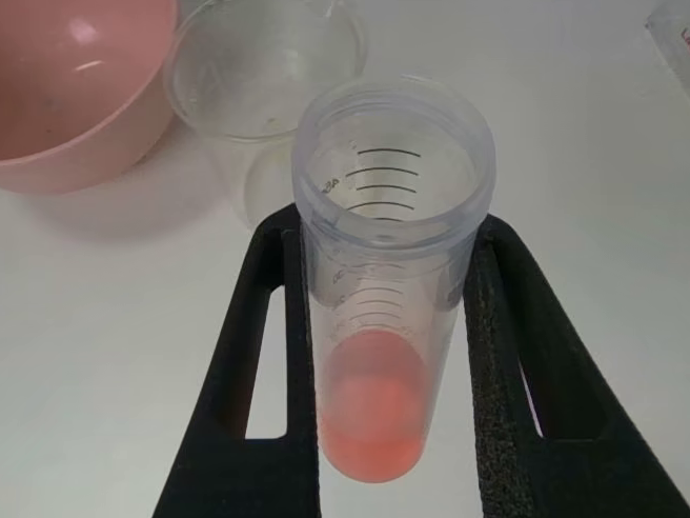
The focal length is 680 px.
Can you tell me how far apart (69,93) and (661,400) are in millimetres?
353

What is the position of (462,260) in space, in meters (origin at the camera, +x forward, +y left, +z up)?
(0.116, -0.020, 0.000)

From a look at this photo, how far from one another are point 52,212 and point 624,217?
305mm

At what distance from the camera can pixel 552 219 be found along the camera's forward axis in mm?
339

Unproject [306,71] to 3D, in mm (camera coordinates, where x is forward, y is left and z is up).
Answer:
(298, 17, 83)

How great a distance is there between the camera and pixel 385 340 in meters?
0.125

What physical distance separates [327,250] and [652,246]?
0.263m

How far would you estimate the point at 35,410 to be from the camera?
328 mm

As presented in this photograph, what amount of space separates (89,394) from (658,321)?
271 millimetres

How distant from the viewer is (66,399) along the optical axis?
329mm

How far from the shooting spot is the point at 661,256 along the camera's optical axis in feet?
1.066

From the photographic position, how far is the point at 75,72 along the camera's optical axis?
39.7 cm

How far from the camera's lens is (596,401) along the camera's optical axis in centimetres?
8.3

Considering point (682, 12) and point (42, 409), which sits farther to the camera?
point (682, 12)

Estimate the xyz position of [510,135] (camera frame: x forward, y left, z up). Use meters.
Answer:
(0.361, -0.087, 0.065)

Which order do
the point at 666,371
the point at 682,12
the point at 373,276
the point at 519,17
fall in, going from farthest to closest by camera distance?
the point at 519,17 → the point at 682,12 → the point at 666,371 → the point at 373,276

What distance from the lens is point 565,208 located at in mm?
340

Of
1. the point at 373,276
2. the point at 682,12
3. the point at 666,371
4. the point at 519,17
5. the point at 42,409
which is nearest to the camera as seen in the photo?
the point at 373,276

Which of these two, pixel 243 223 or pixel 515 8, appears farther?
pixel 515 8

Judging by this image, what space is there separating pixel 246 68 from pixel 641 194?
20.1cm

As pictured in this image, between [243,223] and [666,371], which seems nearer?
[666,371]

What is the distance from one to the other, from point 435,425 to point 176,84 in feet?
0.605

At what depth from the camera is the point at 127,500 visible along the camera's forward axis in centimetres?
30.5
